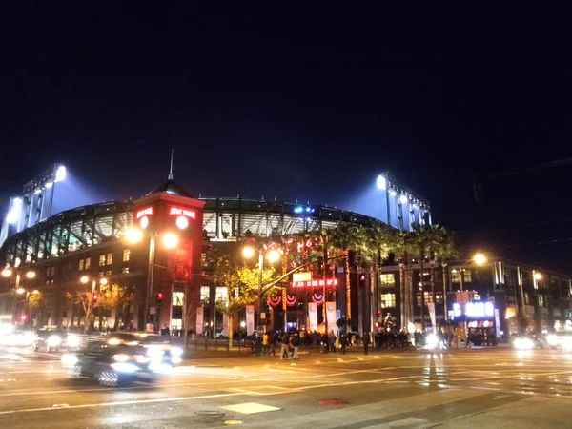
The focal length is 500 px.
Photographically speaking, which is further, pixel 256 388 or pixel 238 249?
pixel 238 249

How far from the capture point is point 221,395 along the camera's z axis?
14.6 metres

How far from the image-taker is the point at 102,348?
1733 cm

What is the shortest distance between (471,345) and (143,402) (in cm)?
4918

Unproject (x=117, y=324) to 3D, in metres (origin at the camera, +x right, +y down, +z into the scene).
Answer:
(-25.33, 16.58, 75.88)

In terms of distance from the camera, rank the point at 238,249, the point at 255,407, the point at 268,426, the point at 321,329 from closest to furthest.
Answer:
the point at 268,426 → the point at 255,407 → the point at 321,329 → the point at 238,249

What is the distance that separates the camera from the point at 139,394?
14.5m

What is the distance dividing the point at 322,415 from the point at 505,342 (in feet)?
203

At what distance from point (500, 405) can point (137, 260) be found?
239 ft

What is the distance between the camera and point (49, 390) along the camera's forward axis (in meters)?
15.0

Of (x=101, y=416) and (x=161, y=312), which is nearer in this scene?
(x=101, y=416)

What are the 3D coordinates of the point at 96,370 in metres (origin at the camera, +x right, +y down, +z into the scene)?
(-6.28, 5.18, 16.73)

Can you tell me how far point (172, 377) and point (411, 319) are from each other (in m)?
58.6

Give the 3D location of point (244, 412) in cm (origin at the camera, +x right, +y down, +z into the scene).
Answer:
(-97, 464, 1182)

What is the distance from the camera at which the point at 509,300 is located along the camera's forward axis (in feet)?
251

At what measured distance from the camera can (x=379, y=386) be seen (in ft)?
56.7

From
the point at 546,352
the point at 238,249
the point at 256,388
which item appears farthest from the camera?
the point at 238,249

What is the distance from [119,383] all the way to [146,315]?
18.3 m

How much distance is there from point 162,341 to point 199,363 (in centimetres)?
881

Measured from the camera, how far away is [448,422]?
10.7 metres

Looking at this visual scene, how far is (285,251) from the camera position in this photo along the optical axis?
6600 cm

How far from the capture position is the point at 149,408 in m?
12.1

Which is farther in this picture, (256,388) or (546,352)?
(546,352)
